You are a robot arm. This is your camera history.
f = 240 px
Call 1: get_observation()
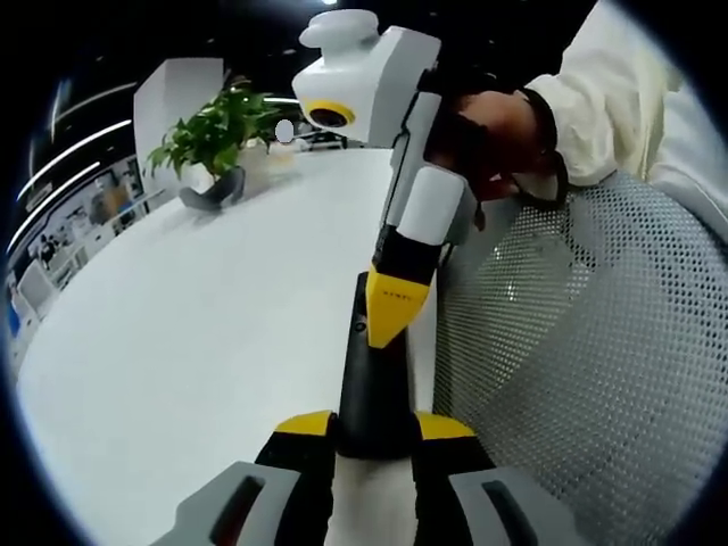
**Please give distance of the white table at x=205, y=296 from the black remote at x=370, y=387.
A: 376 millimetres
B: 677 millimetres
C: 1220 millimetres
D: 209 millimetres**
D

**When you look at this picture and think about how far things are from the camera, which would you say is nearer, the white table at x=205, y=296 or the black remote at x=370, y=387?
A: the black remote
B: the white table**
A

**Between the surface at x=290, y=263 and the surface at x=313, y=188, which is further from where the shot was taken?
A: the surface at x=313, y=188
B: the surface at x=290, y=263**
A

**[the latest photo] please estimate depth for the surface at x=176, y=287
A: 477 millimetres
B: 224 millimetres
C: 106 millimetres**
B

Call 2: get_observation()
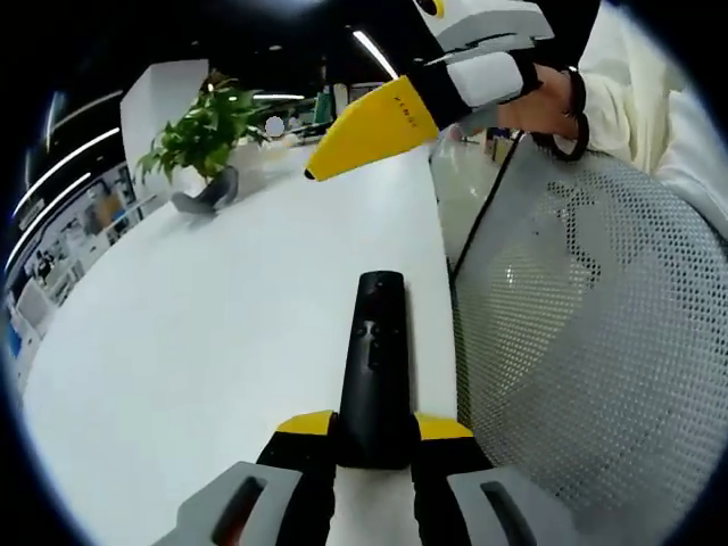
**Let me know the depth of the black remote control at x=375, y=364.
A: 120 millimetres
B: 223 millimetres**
A

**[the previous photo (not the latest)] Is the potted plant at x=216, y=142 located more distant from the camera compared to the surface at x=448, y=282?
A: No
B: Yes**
B

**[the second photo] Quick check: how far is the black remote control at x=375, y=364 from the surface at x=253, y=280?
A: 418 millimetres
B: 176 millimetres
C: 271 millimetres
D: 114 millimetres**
B

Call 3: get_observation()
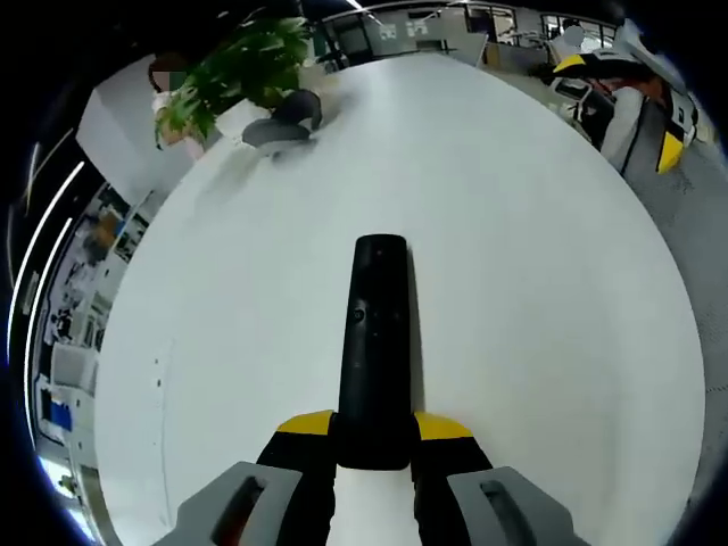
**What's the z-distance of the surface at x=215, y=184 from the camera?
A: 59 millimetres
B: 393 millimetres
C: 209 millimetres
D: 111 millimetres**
B

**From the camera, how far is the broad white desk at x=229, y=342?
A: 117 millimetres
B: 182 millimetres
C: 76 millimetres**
B

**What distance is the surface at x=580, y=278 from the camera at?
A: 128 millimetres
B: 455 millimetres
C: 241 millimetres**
A

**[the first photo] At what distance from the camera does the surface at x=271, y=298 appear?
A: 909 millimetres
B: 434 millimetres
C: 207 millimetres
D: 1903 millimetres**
C

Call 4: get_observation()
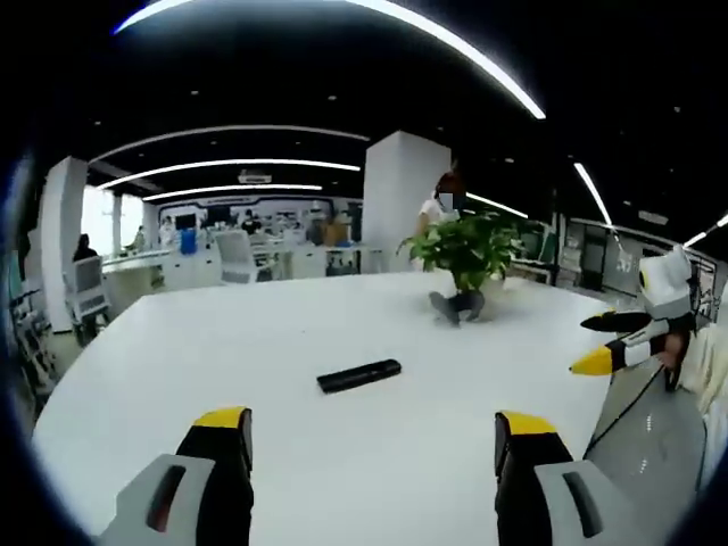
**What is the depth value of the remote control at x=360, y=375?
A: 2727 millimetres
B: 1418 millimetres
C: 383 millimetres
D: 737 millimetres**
C

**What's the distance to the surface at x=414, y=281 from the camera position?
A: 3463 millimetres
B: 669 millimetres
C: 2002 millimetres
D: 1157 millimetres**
D

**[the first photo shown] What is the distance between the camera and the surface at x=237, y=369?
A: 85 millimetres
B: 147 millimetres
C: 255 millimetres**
B

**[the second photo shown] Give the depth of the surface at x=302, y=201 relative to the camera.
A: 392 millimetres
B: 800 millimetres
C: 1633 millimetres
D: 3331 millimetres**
A

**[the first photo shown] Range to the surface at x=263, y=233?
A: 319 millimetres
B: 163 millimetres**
A

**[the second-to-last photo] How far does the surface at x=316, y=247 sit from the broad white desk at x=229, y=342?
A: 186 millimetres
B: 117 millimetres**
B

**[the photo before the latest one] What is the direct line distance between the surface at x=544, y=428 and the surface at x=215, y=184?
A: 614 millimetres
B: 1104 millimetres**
A

